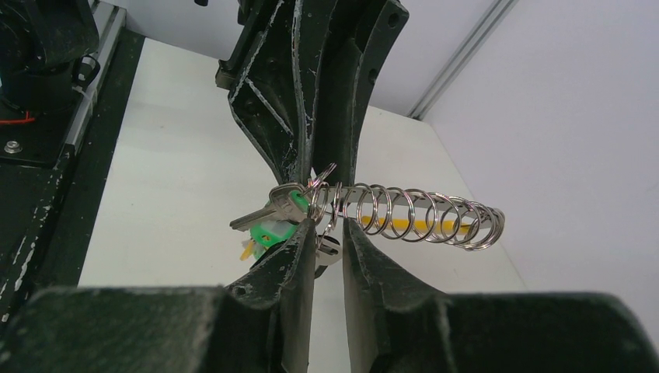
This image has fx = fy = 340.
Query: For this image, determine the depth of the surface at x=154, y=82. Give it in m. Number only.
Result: 0.533
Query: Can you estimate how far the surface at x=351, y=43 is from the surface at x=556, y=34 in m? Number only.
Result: 0.650
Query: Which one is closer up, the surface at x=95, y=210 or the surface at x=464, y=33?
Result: surface at x=95, y=210
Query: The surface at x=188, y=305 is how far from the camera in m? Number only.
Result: 0.033
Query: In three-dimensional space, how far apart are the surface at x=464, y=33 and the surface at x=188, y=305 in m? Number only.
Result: 0.913
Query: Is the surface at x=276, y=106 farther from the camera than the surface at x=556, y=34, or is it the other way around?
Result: surface at x=556, y=34
